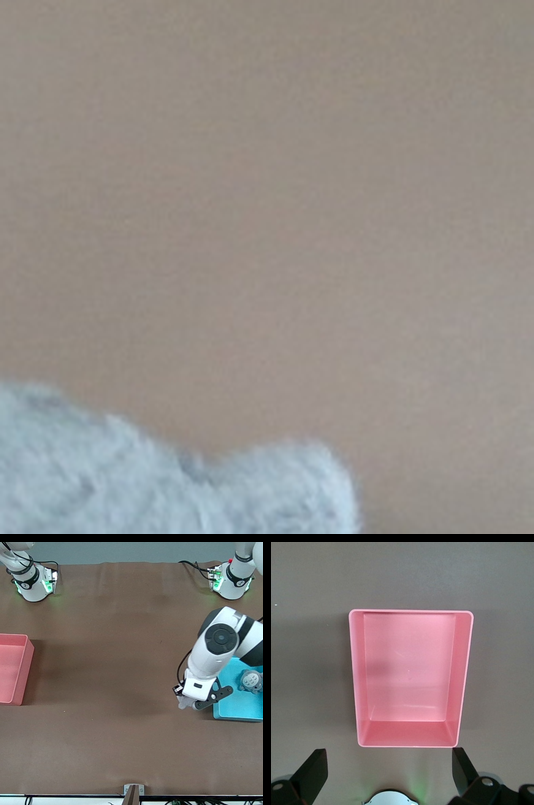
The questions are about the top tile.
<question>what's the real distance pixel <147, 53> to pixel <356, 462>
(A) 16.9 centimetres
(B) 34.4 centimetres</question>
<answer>(A) 16.9 centimetres</answer>
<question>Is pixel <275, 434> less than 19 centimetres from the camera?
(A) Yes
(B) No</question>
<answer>(B) No</answer>
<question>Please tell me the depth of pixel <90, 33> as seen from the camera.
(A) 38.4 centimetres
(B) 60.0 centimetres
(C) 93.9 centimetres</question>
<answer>(A) 38.4 centimetres</answer>
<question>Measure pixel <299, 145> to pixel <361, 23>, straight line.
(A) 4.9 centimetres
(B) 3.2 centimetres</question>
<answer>(A) 4.9 centimetres</answer>
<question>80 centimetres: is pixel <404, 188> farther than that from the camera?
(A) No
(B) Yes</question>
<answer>(A) No</answer>
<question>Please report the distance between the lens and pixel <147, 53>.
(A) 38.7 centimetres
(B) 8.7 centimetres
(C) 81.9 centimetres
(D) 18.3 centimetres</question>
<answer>(A) 38.7 centimetres</answer>
